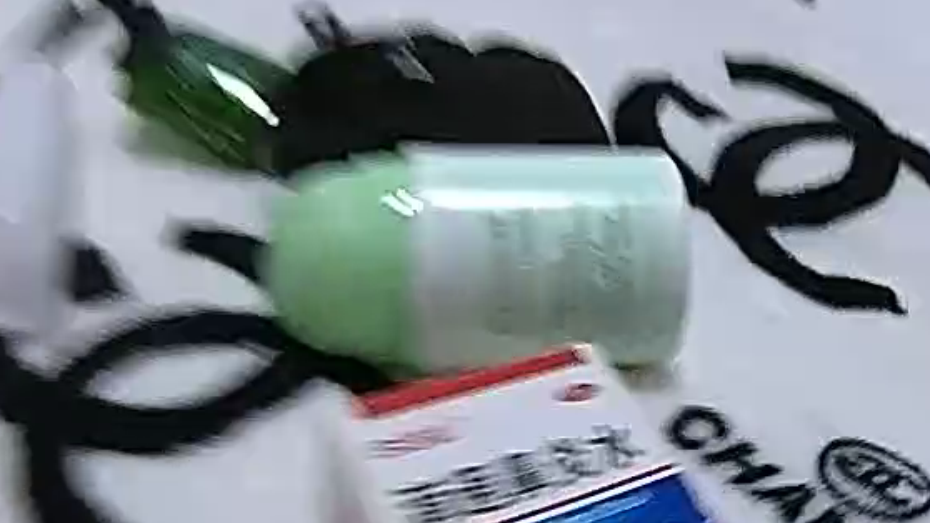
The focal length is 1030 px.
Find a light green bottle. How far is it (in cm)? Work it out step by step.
Pixel: (490, 257)
Opposite edges: (259, 262), (690, 262)
Size in pixels = 690 - 259 = 431 px
True size ≈ 8.9 cm
Distance = focal length · true size / size in pixels = 1030 · 8.9 / 431 = 21.3 cm
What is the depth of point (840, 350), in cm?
23.2
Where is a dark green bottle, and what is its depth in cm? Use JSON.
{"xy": [199, 82], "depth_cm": 27.0}
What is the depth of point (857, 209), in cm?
27.7
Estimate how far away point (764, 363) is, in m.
0.226
